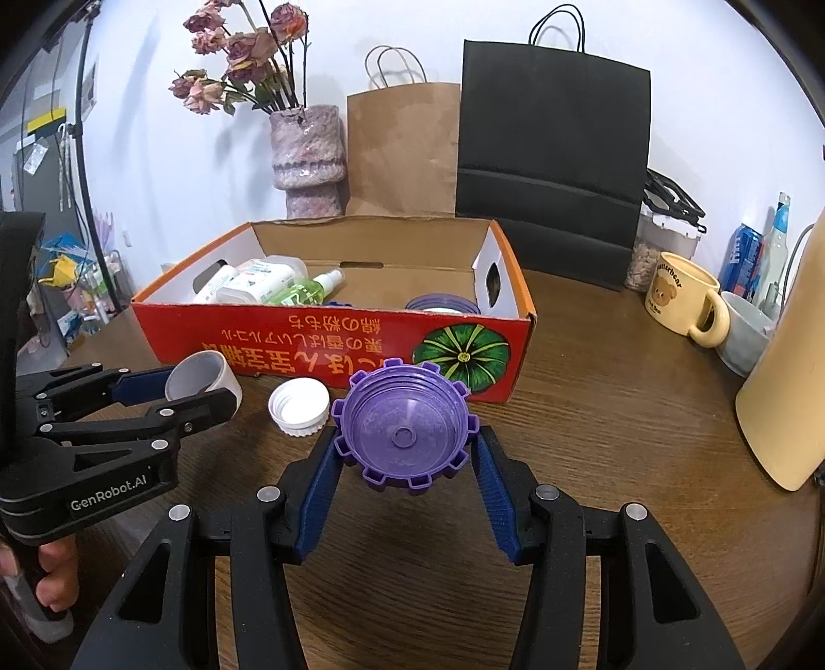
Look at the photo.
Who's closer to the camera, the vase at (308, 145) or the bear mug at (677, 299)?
bear mug
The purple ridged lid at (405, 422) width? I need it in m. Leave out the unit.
0.051
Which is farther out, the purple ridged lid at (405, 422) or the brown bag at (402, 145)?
brown bag
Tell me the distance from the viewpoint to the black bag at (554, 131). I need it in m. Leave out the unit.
0.292
